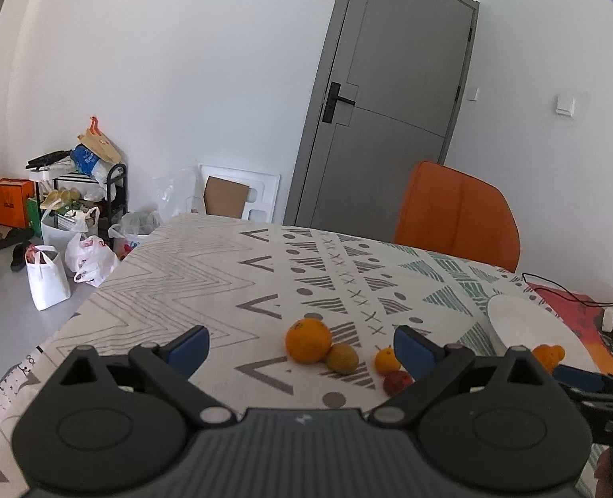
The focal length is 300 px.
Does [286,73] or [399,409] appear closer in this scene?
[399,409]

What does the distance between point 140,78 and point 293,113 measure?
0.921 meters

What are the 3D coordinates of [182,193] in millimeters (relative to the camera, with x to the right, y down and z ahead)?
(-637, -292, 1421)

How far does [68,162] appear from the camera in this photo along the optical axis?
124.6cm

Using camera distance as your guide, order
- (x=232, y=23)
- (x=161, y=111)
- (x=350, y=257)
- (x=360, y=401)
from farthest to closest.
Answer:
(x=161, y=111), (x=232, y=23), (x=350, y=257), (x=360, y=401)

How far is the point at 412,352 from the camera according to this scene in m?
0.115

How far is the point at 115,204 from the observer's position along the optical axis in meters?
1.442

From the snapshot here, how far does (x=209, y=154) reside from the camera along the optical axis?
1.535 metres

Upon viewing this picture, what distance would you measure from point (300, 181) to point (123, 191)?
42.26 inches

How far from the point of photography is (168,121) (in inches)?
55.79

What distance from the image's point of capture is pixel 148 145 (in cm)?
145.4

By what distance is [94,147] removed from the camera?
1270 mm

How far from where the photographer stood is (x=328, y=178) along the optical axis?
5.444 feet

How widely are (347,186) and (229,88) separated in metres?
0.873

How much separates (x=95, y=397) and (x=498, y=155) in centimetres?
158.9

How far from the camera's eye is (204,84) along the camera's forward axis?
1.355m

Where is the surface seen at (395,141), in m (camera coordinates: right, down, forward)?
(0.516, -0.627, 1.597)

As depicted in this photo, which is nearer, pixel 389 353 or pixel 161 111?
pixel 389 353

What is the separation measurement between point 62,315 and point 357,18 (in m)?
2.098

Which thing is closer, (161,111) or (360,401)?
(360,401)

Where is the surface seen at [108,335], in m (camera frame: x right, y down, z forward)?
(-0.164, 0.070, 0.197)

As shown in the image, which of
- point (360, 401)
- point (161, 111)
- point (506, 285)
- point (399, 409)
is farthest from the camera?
point (161, 111)

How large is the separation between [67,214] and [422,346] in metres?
1.667
